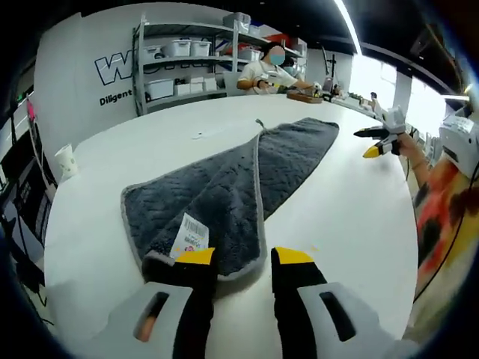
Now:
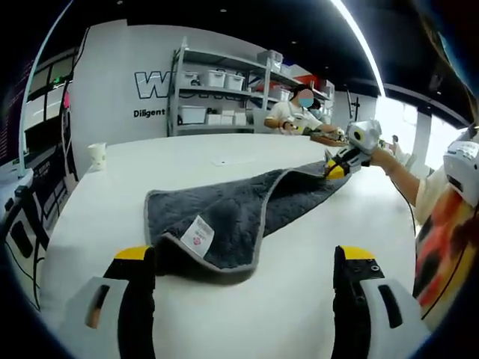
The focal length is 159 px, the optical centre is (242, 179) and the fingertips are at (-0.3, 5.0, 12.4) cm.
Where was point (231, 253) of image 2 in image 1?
[234, 250]
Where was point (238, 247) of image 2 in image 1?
[240, 242]
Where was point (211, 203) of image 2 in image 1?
[196, 192]
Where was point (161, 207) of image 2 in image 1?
[140, 206]
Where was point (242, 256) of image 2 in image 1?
[247, 251]
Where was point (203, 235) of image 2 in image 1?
[196, 241]
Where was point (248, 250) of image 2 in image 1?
[251, 241]
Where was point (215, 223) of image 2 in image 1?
[206, 219]
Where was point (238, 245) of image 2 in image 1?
[239, 239]
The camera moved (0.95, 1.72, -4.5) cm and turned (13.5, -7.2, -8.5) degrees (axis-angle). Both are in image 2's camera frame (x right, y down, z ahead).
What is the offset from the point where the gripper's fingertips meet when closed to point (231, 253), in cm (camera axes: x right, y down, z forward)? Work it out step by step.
Same point in image 1: (234, 250)
Lens distortion: small
Corrected for the turn = (234, 250) rotated by (-13.5, 7.2, 8.5) degrees = (239, 300)
Shift in y = 300 − 253 = 47 px
Pixels from centre = 300 − 179 = 121 px
Depth = (focal length × move down − pixels from centre × move ahead) / shift = (159 × 1.72 − 121 × (-4.5)) / 47 = (273.48 − (-544.5)) / 47 = 817.98 / 47 = 17.4 cm
Right of the camera ≈ -1.2 cm
Down from the camera ≈ 8.8 cm
From the fingertips = (right, down, depth) − fingertips = (-1.2, 8.8, 17.4) − (-0.3, 5.0, 12.4) = (-0.9, 3.8, 5.0) cm
Would closing now pinch that exact spot? no
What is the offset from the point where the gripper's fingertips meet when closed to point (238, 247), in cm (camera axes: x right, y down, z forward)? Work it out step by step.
Same point in image 1: (240, 242)
Lens distortion: small
Corrected for the turn = (240, 242) rotated by (-13.5, 7.2, 8.5) degrees = (247, 291)
Shift in y = 291 − 247 = 44 px
Pixels from centre = 291 − 179 = 112 px
Depth = (focal length × move down − pixels from centre × move ahead) / shift = (159 × 1.72 − 112 × (-4.5)) / 44 = (273.48 − (-504)) / 44 = 777.48 / 44 = 17.7 cm
Right of the camera ≈ -0.5 cm
Down from the camera ≈ 8.2 cm
From the fingertips = (right, down, depth) − fingertips = (-0.5, 8.2, 17.7) − (-0.3, 5.0, 12.4) = (-0.2, 3.2, 5.3) cm
Would closing now pinch that exact spot? no
